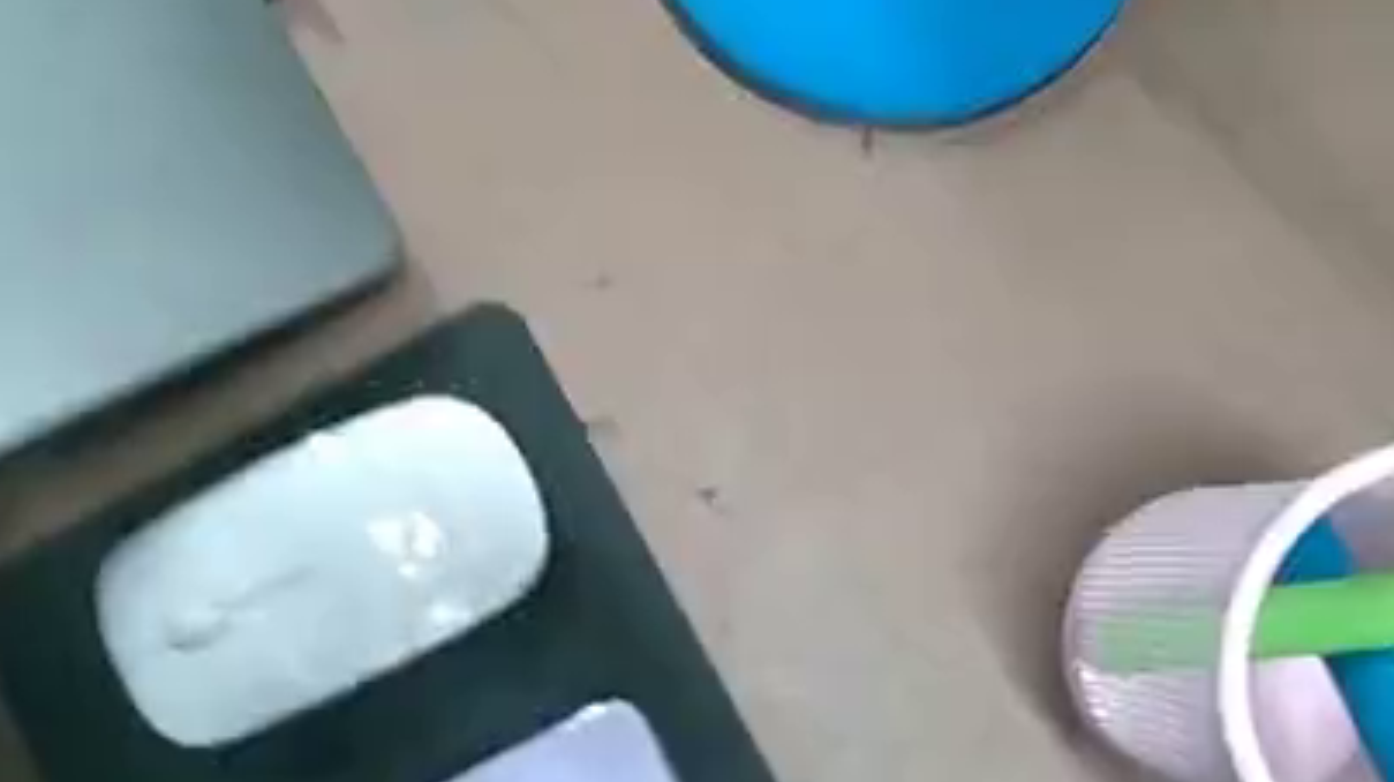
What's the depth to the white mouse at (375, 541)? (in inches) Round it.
About 12in from the camera.
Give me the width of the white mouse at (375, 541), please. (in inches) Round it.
It measures about 2in.
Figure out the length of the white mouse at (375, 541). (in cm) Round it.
Maybe 11cm.
